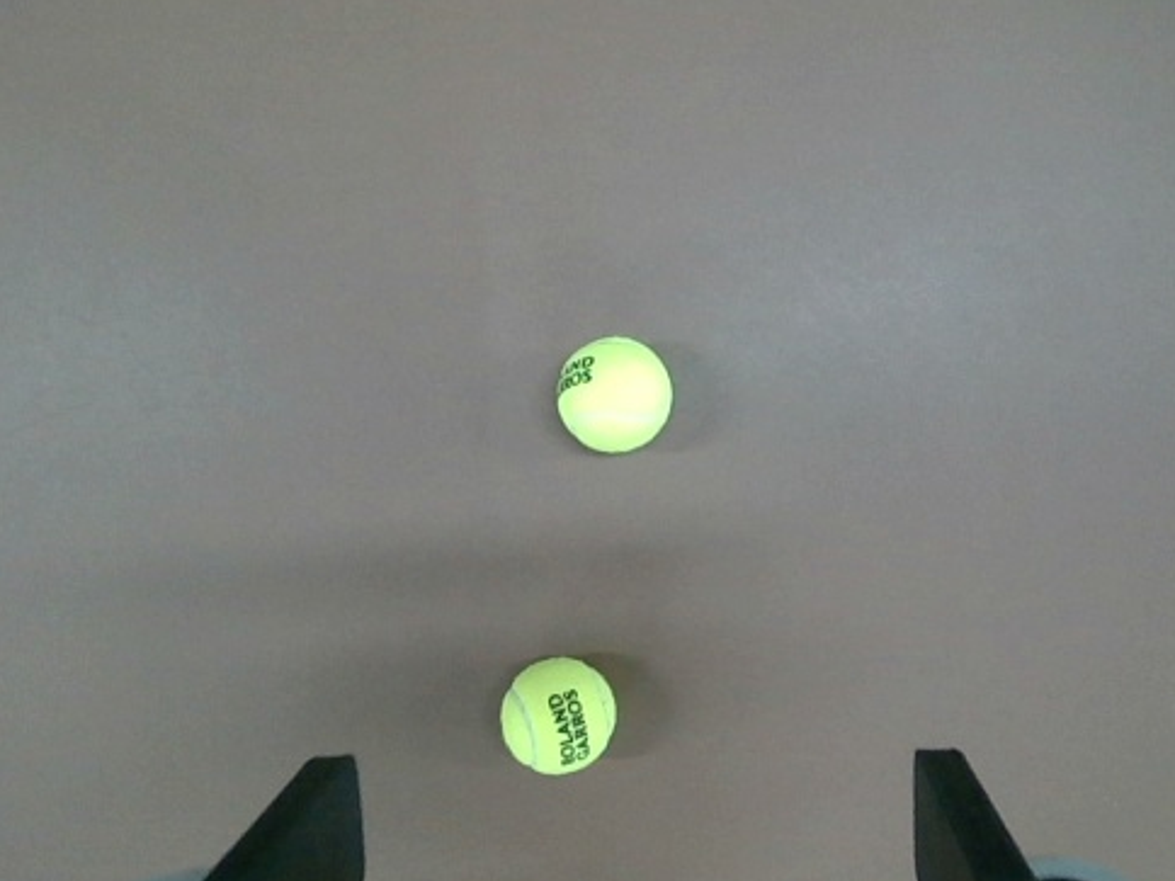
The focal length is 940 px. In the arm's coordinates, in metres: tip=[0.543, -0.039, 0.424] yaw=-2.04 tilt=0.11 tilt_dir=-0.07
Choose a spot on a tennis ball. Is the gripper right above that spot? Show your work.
Tennis ball: pixel (615, 387)
Going straight down, the gripper lands at: (706, 508)
Error right in the picture ~ -0.048 m
Error up in the picture ~ 0.075 m
Picture right, in the arm's axes = (cos(yaw), sin(yaw)) = (cos(-2.04), sin(-2.04)) = (-0.452, -0.892)
Picture up, in the arm's axes = (-sin(yaw), cos(yaw)) = (0.892, -0.452)
Move = error right * picture right + error up * picture up = -0.048 * (-0.452, -0.892) + 0.075 * (0.892, -0.452) = (0.089, 0.009) m
Target = tip + move = (0.543, -0.039) + (0.089, 0.009) = (0.632, -0.030) m
Distance to move = sqrt(0.089**2 + 0.009**2) = 0.089 m
Lined up (within 0.02 m)? 0.089 >= 0.02, so no
